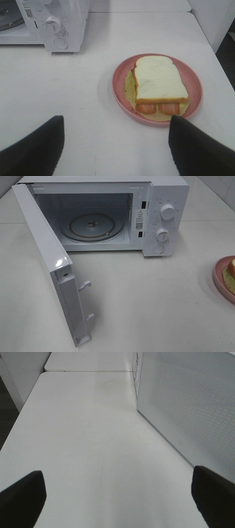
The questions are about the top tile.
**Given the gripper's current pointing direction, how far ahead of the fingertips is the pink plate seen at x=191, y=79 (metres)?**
It's 0.320 m.

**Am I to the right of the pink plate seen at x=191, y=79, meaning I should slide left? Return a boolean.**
False

